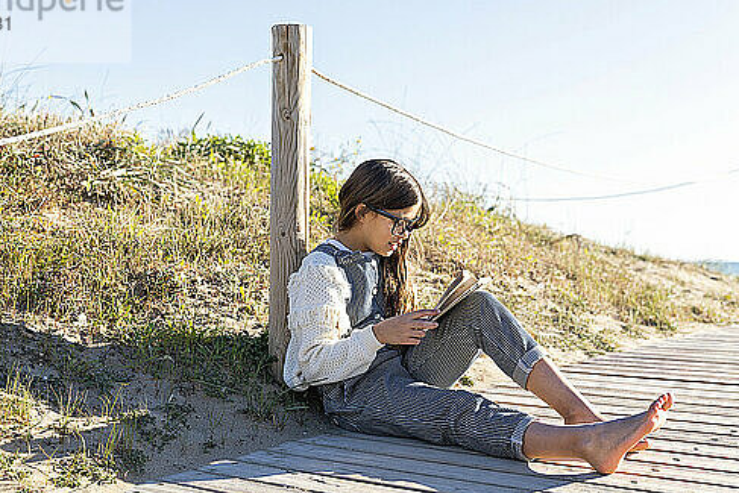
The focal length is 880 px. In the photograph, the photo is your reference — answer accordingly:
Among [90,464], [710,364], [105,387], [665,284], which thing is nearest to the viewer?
[90,464]

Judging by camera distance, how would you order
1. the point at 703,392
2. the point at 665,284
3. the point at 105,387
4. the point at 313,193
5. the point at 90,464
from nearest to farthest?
the point at 90,464
the point at 105,387
the point at 703,392
the point at 313,193
the point at 665,284

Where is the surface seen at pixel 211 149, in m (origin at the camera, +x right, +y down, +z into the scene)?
(-1.21, -0.74, 6.75)

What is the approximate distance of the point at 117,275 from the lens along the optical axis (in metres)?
4.06

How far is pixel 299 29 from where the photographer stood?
11.6ft

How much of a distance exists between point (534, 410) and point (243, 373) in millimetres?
1192

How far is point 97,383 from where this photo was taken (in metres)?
3.23

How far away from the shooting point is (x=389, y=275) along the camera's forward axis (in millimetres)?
3436

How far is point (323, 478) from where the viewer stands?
2613 millimetres

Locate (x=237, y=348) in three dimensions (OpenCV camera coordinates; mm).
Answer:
(-552, 425, 3685)

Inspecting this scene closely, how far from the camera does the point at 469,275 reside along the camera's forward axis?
117 inches

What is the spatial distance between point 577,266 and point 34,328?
16.8 feet

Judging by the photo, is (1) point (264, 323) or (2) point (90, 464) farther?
(1) point (264, 323)

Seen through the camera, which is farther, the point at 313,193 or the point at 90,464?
the point at 313,193

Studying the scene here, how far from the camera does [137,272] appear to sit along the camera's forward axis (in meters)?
4.15

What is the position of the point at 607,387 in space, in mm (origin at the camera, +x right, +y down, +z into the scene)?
(1124, 666, 4177)

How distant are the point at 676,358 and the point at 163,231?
2.98 m

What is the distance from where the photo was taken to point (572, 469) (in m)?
2.70

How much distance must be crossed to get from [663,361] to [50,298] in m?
3.29

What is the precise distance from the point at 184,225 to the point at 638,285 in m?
4.53

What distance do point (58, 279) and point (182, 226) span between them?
107cm

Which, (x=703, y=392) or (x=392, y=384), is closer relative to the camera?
(x=392, y=384)

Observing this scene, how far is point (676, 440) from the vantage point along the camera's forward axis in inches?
121
